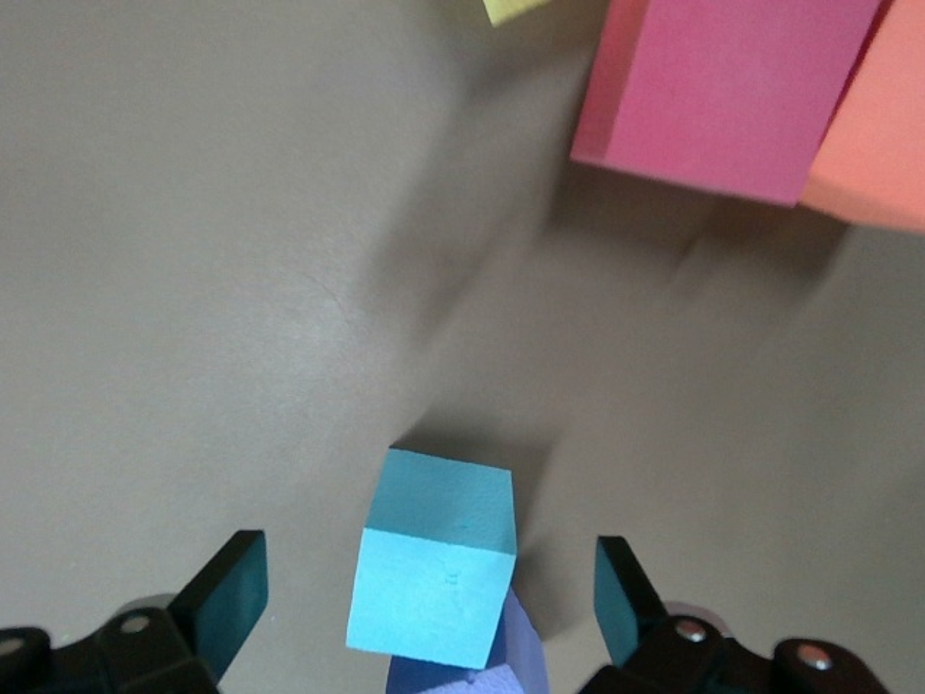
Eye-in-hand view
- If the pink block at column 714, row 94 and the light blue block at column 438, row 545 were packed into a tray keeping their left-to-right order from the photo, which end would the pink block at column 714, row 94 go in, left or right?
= right
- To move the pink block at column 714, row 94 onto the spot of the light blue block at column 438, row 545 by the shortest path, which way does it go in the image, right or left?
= left
